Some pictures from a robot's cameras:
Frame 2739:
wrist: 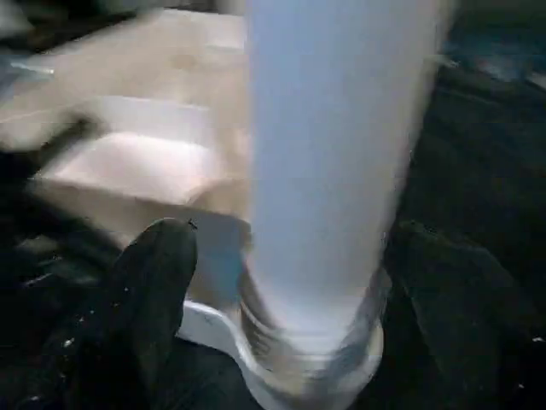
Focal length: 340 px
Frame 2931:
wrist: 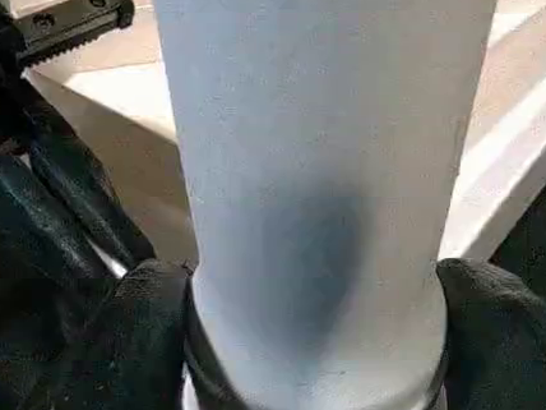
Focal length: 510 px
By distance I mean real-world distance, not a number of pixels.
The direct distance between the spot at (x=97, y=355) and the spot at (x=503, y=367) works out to 5 centimetres.
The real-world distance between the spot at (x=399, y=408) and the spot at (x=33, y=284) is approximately 16 centimetres.
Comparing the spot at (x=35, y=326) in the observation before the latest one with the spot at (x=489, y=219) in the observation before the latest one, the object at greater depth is the spot at (x=489, y=219) in the observation before the latest one.
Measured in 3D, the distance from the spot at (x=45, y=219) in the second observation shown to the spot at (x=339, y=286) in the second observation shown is 12 centimetres.
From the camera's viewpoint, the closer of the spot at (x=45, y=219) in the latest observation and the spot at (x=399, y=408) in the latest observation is the spot at (x=399, y=408) in the latest observation.
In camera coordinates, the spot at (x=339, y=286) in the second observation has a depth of 6 centimetres.
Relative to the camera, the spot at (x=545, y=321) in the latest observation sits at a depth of 7 centimetres.
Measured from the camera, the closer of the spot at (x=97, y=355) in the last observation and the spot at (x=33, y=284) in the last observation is the spot at (x=97, y=355) in the last observation.
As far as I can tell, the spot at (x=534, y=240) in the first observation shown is 21 centimetres from the camera.
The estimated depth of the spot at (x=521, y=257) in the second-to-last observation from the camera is 20 centimetres.
